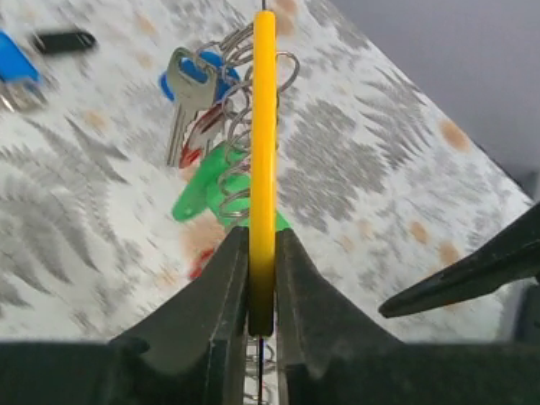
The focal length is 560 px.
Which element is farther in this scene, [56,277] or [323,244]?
[323,244]

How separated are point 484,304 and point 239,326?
0.473 meters

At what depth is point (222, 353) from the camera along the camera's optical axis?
73mm

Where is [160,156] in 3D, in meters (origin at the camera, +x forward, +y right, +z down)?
(0.396, -0.077, -0.033)

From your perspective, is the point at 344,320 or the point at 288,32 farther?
the point at 288,32

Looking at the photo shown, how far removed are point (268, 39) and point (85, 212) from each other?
9.57 inches

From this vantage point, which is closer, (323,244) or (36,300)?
(36,300)

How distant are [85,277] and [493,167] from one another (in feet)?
1.609

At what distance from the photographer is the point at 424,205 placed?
533 millimetres

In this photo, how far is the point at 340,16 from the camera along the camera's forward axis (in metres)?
0.631

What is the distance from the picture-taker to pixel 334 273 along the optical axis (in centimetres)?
42.9

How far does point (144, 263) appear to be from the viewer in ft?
1.144

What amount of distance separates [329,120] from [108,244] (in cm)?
25.6

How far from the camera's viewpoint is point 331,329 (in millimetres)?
84

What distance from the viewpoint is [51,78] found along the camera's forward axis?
0.378 m

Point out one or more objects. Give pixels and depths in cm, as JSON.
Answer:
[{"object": "flat yellow key", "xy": [264, 131], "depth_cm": 12.9}]

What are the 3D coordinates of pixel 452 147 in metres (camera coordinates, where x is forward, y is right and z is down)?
(0.617, 0.203, -0.061)

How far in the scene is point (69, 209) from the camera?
1.111ft
